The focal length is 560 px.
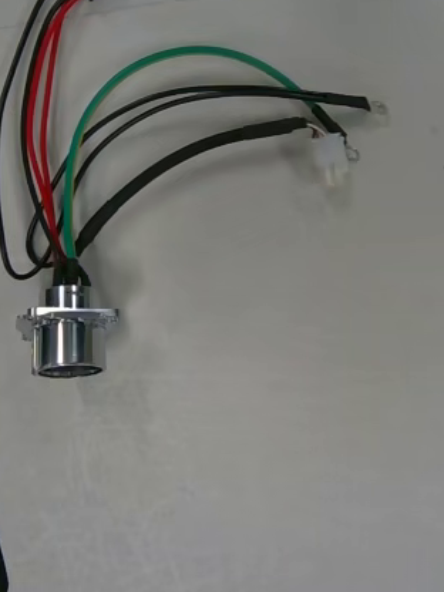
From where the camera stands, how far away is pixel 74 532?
0.232 meters

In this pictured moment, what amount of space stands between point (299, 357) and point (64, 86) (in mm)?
141

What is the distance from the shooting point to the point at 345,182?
8.67 inches

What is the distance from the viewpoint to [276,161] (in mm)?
220

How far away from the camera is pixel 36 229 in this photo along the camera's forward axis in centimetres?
22.5

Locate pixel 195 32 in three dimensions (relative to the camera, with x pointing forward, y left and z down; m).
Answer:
(0.215, 0.010, -0.104)

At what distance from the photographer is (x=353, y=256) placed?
0.223 m

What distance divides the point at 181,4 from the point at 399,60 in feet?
0.293

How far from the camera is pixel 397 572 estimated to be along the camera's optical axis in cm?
23.0

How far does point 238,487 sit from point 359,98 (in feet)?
0.536

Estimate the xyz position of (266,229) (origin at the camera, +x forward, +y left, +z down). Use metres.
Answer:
(0.223, -0.018, -0.027)

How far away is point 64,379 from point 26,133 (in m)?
0.097

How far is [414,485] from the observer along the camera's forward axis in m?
0.228

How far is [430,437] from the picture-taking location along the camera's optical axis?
227 mm

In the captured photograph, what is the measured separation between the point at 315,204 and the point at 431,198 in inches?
1.90

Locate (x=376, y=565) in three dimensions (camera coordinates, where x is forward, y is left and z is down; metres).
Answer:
(0.230, -0.064, 0.112)

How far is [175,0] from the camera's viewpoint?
214 millimetres

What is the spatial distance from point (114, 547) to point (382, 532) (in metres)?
0.109
